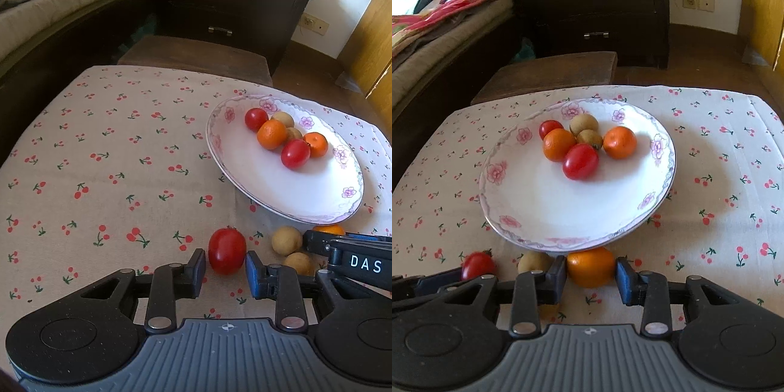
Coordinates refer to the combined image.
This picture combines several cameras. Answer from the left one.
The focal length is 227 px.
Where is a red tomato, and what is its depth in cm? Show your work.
Location: (227, 255)
Edge pixels: (227, 227), (227, 275)
Size in pixels = 275 - 227 = 48 px
Physical size ~ 3.4 cm
Depth = focal length * physical size / size in pixels = 227 * 3.4 / 48 = 16.1 cm
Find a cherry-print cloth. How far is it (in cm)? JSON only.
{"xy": [107, 180], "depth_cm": 18.4}
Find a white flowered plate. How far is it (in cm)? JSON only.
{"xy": [303, 193], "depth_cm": 23.1}
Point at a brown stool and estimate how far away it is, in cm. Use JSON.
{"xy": [195, 54], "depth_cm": 35.5}
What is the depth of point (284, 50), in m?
0.755
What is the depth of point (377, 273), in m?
0.089
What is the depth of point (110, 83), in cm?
26.2
